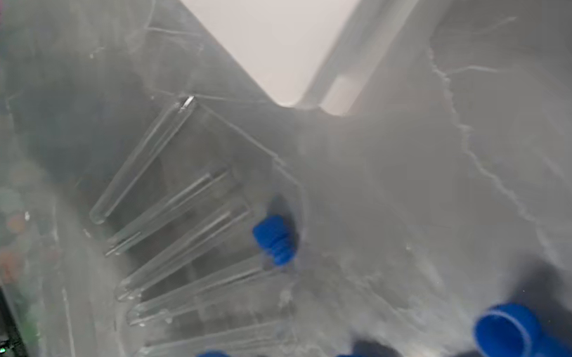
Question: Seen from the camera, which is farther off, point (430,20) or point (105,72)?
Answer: point (105,72)

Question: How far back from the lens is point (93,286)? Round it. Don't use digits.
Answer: fifteen inches

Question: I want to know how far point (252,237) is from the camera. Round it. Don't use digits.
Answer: ten inches

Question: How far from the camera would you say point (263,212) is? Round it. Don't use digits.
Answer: ten inches

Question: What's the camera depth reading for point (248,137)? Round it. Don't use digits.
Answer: ten inches

